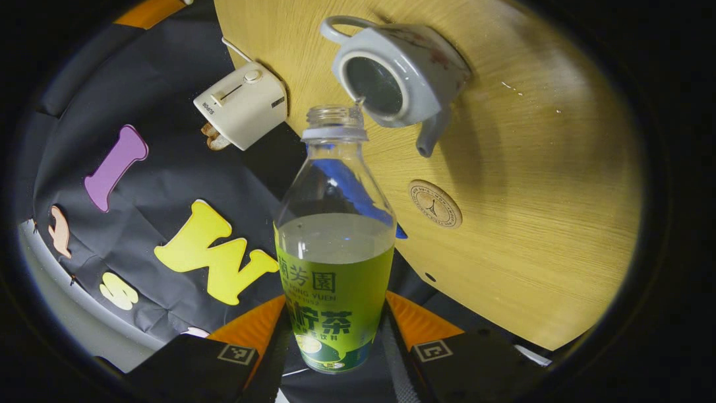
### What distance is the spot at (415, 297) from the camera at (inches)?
33.2 inches

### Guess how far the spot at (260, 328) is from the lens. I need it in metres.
0.079 metres

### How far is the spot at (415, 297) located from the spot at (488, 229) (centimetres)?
73.8 centimetres

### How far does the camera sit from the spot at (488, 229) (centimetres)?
26.4 centimetres

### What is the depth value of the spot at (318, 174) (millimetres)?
88 millimetres

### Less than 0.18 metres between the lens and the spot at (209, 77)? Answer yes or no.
No

